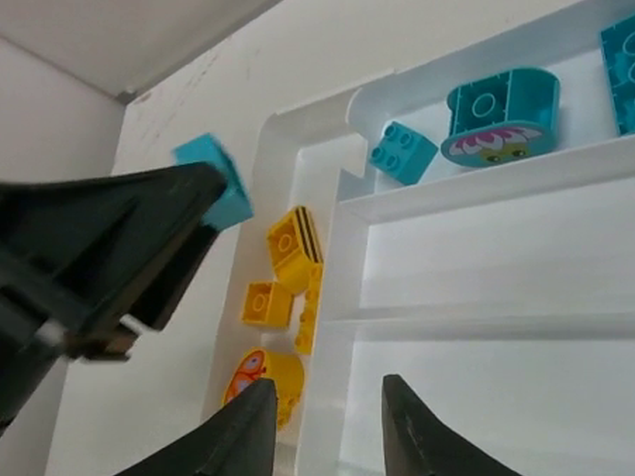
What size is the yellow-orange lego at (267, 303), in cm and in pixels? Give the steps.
Real size ≈ 3.2 cm
Edges: (264, 325), (271, 282)
Apparent size = √((271 − 264)² + (325 − 282)²) = 44 px
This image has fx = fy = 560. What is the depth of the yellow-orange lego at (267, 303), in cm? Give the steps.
Depth = focal length × real size / apparent size = 560 × 3.2 / 44 = 40.7 cm
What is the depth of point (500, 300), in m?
0.302
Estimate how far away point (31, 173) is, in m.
0.746
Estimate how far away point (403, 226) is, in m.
0.361
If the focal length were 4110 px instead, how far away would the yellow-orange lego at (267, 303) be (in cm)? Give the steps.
Depth = focal length × real size / apparent size = 4110 × 3.2 / 44 = 298.9 cm
